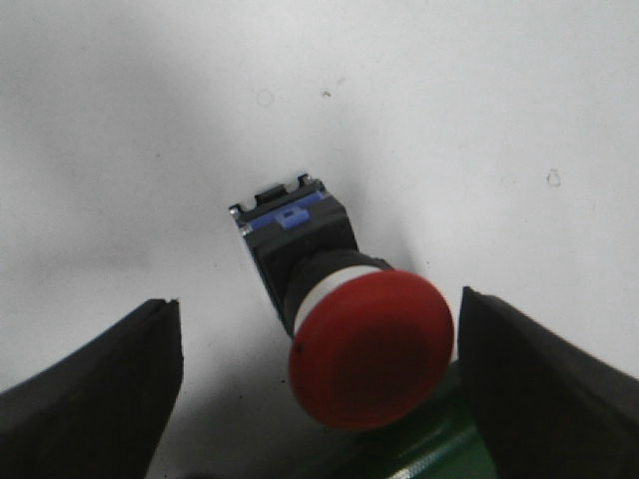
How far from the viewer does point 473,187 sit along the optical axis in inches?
7.70

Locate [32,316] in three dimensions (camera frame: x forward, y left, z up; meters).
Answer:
(0.152, 0.088, -0.030)

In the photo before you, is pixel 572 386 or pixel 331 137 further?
pixel 331 137

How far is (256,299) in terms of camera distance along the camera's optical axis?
178 mm

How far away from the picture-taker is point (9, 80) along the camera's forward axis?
0.426 ft

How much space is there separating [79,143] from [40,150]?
0.033 ft

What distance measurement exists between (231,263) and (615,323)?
0.684ft

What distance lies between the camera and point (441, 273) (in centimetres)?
20.5

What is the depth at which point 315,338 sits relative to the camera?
0.099 metres

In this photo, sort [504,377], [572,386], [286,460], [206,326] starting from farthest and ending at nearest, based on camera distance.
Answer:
1. [286,460]
2. [206,326]
3. [504,377]
4. [572,386]

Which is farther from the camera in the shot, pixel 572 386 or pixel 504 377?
pixel 504 377

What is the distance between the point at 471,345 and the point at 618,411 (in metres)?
0.045

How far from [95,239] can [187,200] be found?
0.096ft

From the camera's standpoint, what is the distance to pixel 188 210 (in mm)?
158

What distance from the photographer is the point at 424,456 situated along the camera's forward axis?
13.4 centimetres

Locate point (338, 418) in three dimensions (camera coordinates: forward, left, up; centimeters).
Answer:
(10.7, -0.4, -4.3)

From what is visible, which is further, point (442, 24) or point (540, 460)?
point (442, 24)

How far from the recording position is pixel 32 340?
0.507 ft

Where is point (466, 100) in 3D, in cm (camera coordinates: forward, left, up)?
(18.1, -5.4, 4.4)

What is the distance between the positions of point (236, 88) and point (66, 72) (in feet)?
0.150

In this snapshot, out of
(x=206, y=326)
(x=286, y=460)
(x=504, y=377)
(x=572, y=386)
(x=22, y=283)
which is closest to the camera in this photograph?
(x=572, y=386)

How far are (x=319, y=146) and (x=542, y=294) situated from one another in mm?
136

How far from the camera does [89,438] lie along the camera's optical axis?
0.235ft
